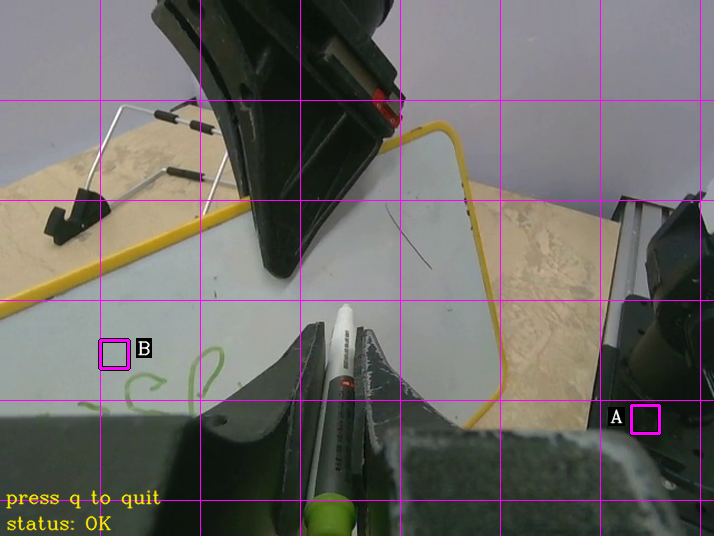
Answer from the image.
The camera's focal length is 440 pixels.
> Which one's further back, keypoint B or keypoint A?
Keypoint A
